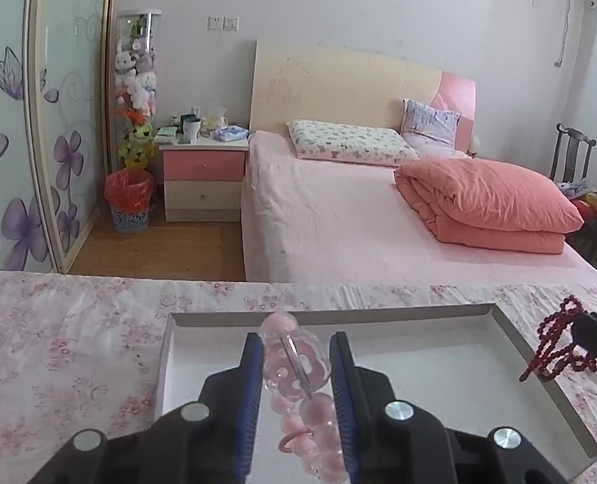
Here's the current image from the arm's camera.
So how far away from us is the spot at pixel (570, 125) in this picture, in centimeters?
232.4 cm
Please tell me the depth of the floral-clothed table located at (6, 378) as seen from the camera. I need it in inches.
8.3 in
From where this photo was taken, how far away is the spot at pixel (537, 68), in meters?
2.134 m
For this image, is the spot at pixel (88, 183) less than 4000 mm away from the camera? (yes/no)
Yes
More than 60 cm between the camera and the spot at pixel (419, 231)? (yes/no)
Yes
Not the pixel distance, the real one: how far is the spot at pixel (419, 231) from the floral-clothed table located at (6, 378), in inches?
48.9 in
